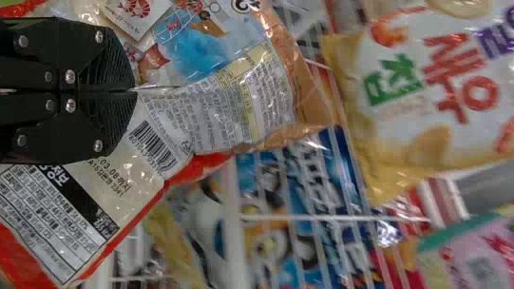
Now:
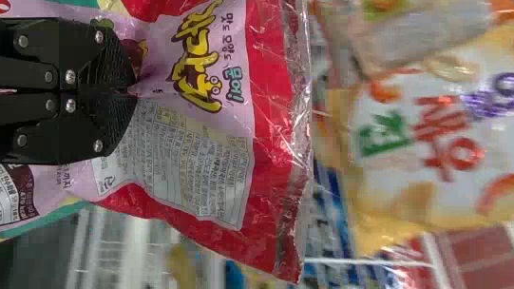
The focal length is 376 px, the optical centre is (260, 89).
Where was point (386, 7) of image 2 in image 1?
out of view
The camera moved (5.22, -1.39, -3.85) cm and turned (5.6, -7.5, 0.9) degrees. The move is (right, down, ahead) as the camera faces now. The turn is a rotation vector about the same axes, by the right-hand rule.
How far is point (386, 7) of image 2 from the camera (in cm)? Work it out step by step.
Same point in image 1: out of view, so can't triangulate
Depth ≈ 43.4 cm
